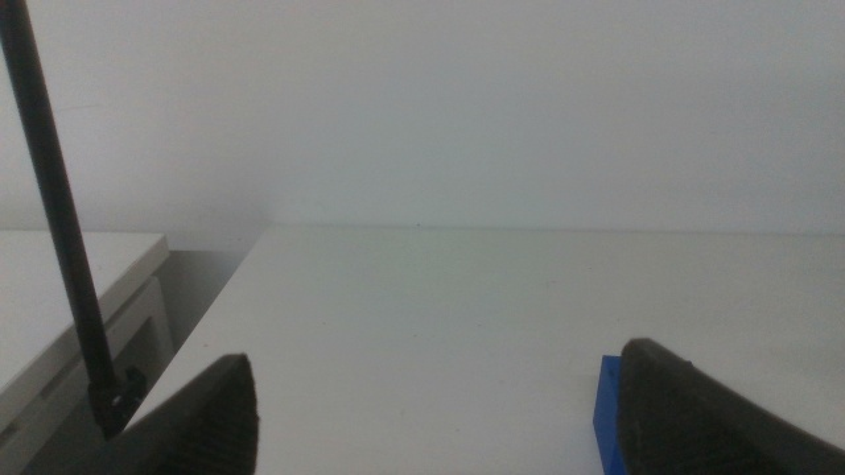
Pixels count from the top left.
Question: If the end effector travels 10 cm straight along where it's pointed, does it stop short of the thin black rod at pixel (16, 28)? Yes or no?
Answer: Yes

Question: sideways move needed to align with the thin black rod at pixel (16, 28), in centimeters? A rough figure will do. Reply in plain English.
Answer: Looks like 25 cm left.

